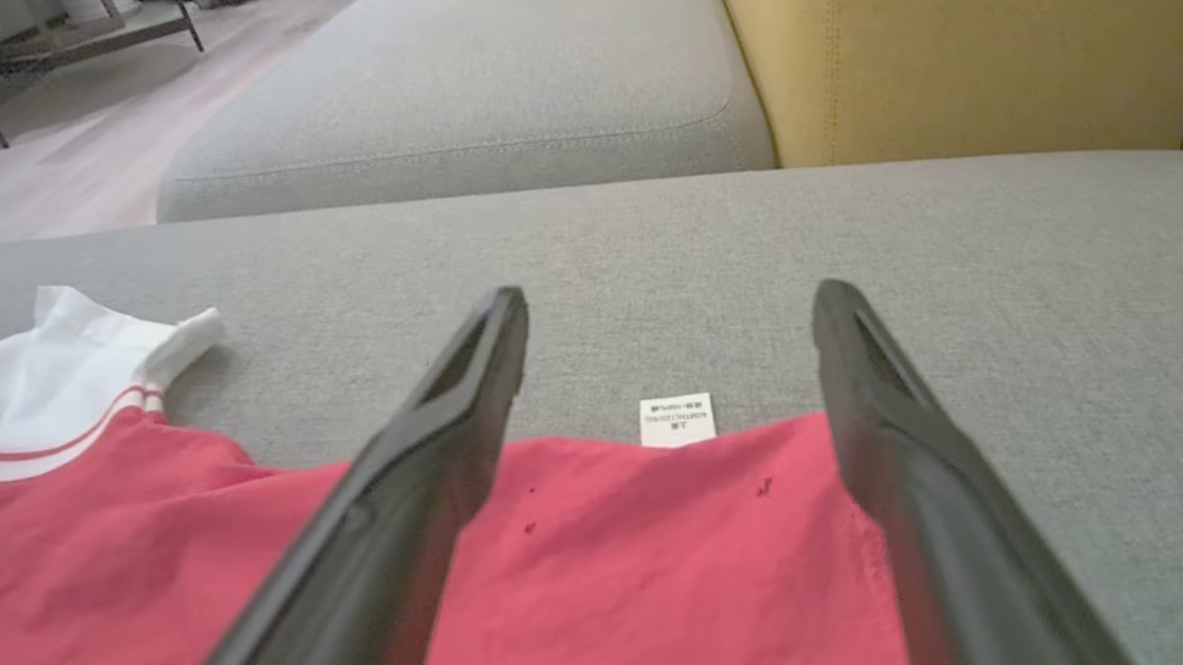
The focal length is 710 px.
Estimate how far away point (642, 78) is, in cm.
63.8
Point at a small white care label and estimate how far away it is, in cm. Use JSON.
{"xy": [675, 418], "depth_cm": 24.9}
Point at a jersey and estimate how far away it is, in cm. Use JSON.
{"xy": [22, 547], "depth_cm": 22.4}
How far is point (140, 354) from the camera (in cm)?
29.1
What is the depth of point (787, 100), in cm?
60.0
